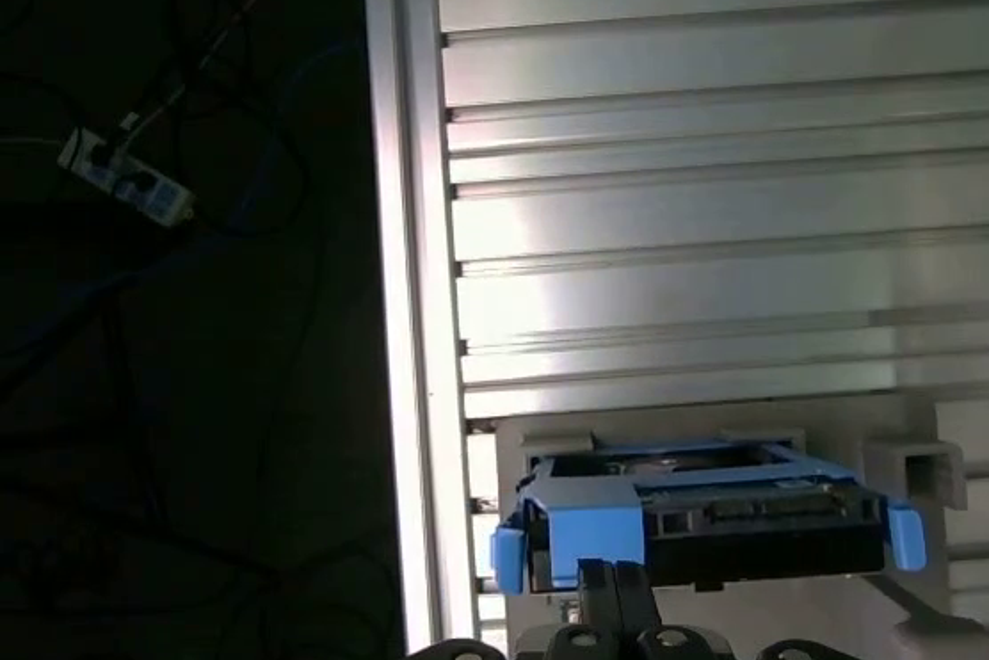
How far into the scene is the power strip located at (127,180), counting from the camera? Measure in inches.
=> Approximately 47in
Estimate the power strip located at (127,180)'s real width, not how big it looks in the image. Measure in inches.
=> Approximately 3in
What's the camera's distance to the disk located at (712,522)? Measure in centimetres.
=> Approximately 20cm
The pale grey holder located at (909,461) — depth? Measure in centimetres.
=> Approximately 33cm
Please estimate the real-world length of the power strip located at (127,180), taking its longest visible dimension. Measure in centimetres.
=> Approximately 25cm
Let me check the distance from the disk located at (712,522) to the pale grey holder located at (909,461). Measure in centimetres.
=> Approximately 17cm
